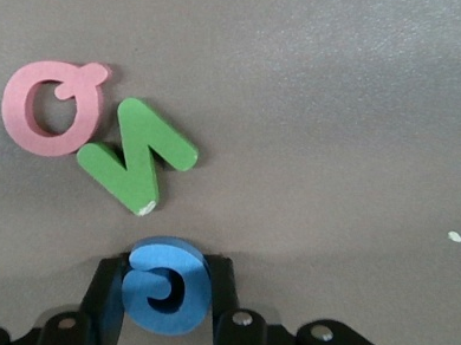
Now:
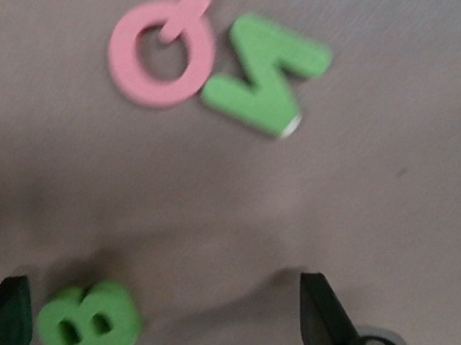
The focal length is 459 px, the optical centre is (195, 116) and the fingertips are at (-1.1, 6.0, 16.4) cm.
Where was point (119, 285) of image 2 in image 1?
out of view
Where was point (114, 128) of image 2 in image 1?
out of view
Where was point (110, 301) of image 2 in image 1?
out of view
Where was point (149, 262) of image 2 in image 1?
out of view
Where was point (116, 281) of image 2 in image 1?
out of view
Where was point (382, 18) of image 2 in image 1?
[256, 135]
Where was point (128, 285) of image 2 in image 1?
out of view
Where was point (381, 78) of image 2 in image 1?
[239, 188]
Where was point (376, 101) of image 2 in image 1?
[230, 207]
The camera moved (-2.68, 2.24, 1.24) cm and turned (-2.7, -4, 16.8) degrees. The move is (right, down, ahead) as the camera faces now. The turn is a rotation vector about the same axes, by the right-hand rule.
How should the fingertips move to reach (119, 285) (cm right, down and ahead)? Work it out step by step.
In image 1: out of view, so can't triangulate
Depth by eye ≈ 15.8 cm
Right of the camera = (x - centre x) * depth / focal length = (119 - 195) * 15.8 / 459 = -2.6 cm
Down from the camera = (y - centre y) * depth / focal length = (285 - 116) * 15.8 / 459 = 5.8 cm
Offset = (right, down, depth) - fingertips = (-2.6, 5.8, 15.8) - (-1.1, 6.0, 16.4) = (-1.5, -0.2, -0.6) cm
Between the fingers? yes
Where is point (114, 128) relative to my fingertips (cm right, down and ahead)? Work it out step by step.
In image 1: out of view, so can't triangulate
Depth by eye ≈ 15.3 cm
Right of the camera = (x - centre x) * depth / focal length = (114 - 195) * 15.3 / 459 = -2.7 cm
Down from the camera = (y - centre y) * depth / focal length = (128 - 116) * 15.3 / 459 = 0.4 cm
Offset = (right, down, depth) - fingertips = (-2.7, 0.4, 15.3) - (-1.1, 6.0, 16.4) = (-1.6, -5.6, -1.1) cm
Between the fingers? no
